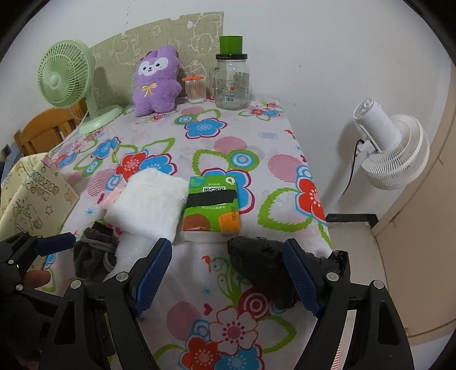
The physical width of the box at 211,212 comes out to 0.052 metres.
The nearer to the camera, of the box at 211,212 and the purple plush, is the box.
